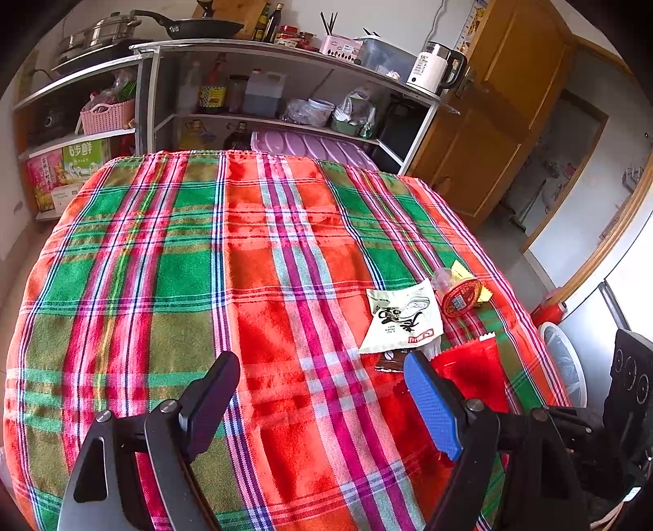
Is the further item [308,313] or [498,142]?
[498,142]

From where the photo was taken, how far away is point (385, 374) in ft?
0.530

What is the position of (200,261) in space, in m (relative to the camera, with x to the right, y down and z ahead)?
(-0.096, -0.018, 0.178)

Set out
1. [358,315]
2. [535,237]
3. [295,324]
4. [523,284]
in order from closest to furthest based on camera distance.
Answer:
[295,324] < [358,315] < [523,284] < [535,237]

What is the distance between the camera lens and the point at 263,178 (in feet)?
0.917

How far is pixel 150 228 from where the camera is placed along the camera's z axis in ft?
0.600

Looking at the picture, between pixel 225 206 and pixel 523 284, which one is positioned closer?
pixel 225 206

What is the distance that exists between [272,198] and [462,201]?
56.13 inches

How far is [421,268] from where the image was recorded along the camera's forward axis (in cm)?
26.4

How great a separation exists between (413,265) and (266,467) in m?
0.235

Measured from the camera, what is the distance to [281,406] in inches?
5.08

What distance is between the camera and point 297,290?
7.40 inches

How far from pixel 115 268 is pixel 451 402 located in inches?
8.92

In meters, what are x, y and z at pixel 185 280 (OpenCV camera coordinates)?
(-0.101, -0.004, 0.164)

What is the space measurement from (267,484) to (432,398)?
95 mm

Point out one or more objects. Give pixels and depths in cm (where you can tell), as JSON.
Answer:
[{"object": "white bin", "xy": [566, 363]}, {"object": "plaid table", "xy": [252, 262], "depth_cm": 19.3}]

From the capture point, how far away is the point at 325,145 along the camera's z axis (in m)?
1.016

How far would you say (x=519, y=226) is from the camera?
108.54 inches
